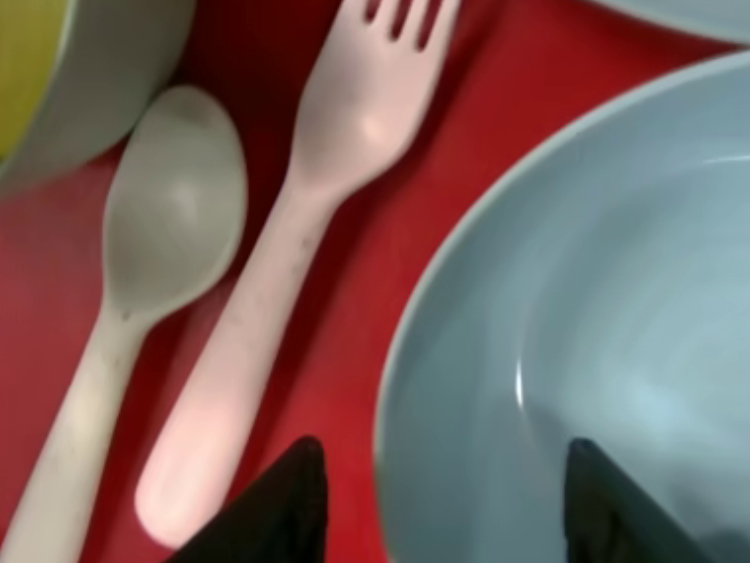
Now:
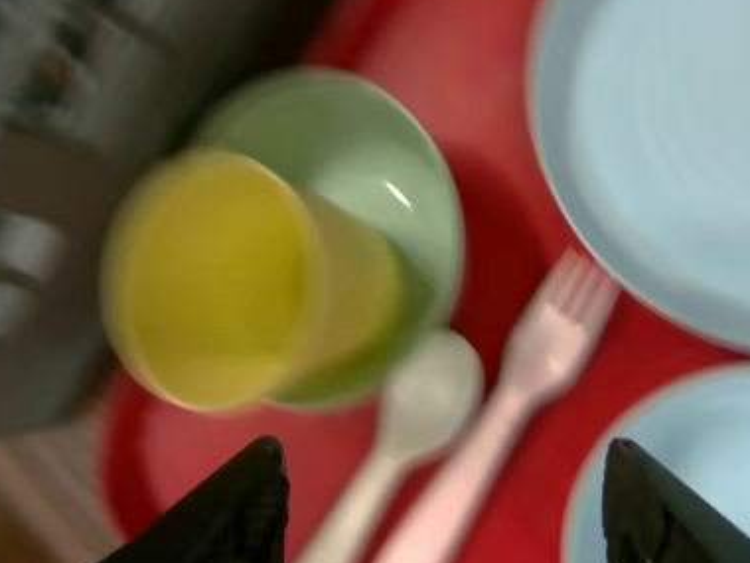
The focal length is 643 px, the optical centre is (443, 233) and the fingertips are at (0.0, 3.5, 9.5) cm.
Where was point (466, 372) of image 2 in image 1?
[229, 164]
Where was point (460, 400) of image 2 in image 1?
[225, 214]
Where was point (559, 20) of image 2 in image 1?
out of view
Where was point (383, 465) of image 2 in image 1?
[112, 329]
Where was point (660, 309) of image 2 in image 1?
out of view
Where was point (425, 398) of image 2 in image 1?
[164, 214]
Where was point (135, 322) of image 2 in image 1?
out of view
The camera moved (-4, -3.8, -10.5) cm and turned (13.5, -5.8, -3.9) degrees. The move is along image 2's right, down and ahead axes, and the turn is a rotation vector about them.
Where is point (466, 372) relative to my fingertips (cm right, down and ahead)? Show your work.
Same point in image 1: (229, 164)
Lens distortion: small
Corrected for the turn = (229, 164) rotated by (-13.5, 5.8, 3.9) degrees = (299, 304)
Shift in x = 299 - 466 = -167 px
Pixels from centre = 299 - 443 = -144 px
Depth = (focal length * move right - pixels from centre * move ahead) / shift = (643 * (-4) - (-144) * (-10.5)) / (-167) = (-2572 - 1512) / (-167) = -4084 / (-167) = 24.5 cm
Right of the camera = (x - centre x) * depth / focal length = (466 - 443) * 24.5 / 643 = 0.9 cm
Down from the camera = (y - centre y) * depth / focal length = (372 - 233) * 24.5 / 643 = 5.3 cm
Offset = (right, down, depth) - fingertips = (0.9, 5.3, 24.5) - (0.0, 3.5, 9.5) = (0.9, 1.8, 15.0) cm
Would closing now pinch that exact spot? no
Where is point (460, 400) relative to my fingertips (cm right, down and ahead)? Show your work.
Same point in image 1: (225, 214)
Lens distortion: small
Corrected for the turn = (225, 214) rotated by (-13.5, 5.8, 3.9) degrees = (289, 353)
Shift in x = 289 - 460 = -171 px
Pixels from centre = 289 - 443 = -154 px
Depth = (focal length * move right - pixels from centre * move ahead) / shift = (643 * (-4) - (-154) * (-10.5)) / (-171) = (-2572 - 1617) / (-171) = -4189 / (-171) = 24.5 cm
Right of the camera = (x - centre x) * depth / focal length = (460 - 443) * 24.5 / 643 = 0.6 cm
Down from the camera = (y - centre y) * depth / focal length = (400 - 233) * 24.5 / 643 = 6.4 cm
Offset = (right, down, depth) - fingertips = (0.6, 6.4, 24.5) - (0.0, 3.5, 9.5) = (0.6, 2.9, 15.0) cm
Would closing now pinch that exact spot? no
